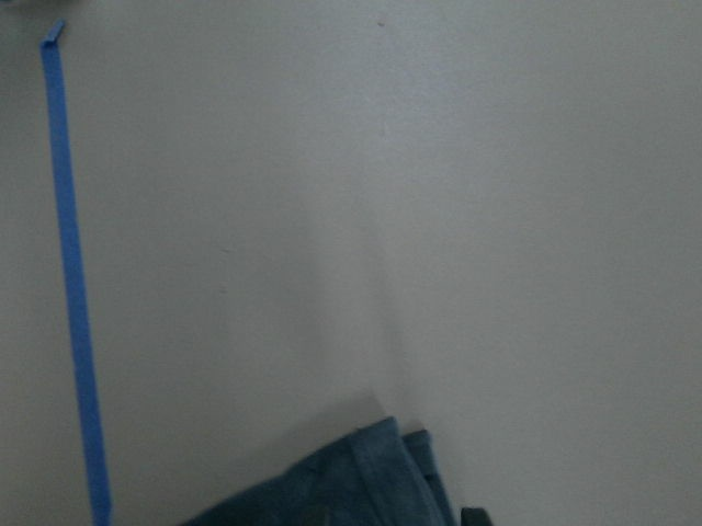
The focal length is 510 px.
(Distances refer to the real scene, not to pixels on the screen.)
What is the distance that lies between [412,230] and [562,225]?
8.2 cm

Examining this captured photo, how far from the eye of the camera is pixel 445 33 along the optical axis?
29.4 cm

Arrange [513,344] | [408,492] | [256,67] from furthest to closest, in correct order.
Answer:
[256,67] → [513,344] → [408,492]

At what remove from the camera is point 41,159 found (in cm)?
27.2

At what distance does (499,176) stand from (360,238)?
0.278 ft

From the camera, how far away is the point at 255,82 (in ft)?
0.93

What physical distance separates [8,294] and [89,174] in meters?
0.07

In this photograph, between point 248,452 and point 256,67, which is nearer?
point 248,452

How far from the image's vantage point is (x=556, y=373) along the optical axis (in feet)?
0.86

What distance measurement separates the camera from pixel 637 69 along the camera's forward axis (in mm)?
294

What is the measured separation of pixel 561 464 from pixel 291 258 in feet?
0.56

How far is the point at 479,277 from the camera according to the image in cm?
26.9

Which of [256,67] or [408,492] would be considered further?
[256,67]

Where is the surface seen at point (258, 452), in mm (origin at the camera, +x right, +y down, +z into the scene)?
(-46, 94, 249)

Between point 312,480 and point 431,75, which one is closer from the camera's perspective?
point 312,480

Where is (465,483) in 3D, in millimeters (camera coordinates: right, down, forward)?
(56, 110, 250)

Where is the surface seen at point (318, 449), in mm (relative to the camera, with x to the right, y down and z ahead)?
(-16, 92, 246)

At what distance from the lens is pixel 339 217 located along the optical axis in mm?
272

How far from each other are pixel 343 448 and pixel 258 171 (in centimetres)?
15.0

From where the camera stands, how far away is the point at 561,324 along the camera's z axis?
0.27 metres

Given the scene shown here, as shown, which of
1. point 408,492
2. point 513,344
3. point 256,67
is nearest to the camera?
point 408,492

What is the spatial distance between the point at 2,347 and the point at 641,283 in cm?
33.2

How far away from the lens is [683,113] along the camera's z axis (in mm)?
290
